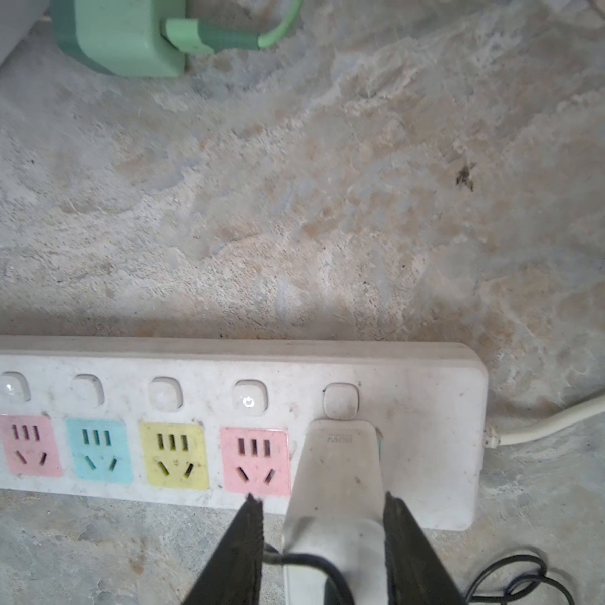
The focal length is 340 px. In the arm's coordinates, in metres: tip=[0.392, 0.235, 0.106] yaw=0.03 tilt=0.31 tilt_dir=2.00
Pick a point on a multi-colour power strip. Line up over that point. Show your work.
Multi-colour power strip: at (176, 421)
Going straight down, the gripper lands at: (331, 485)
Error right in the picture ≈ -0.083 m
Error up in the picture ≈ -0.009 m (as if seen from straight overhead; perspective puts the point's pixel above the landing spot)
Picture right, in the arm's axes = (cos(yaw), sin(yaw)) = (cos(0.03), sin(0.03)) = (1.000, 0.030)
Picture up, in the arm's axes = (-sin(yaw), cos(yaw)) = (-0.030, 1.000)
Move = error right · picture right + error up · picture up = -0.083 · (1.000, 0.030) + (-0.009) · (-0.030, 1.000) = (-0.083, -0.011) m
New position = tip + move = (0.392, 0.235) + (-0.083, -0.011) = (0.309, 0.224) m
Distance to move = √((-0.083)² + (-0.011)²) = 0.084 m
Lined up already (within 0.02 m)? 0.084 ≥ 0.02, so no
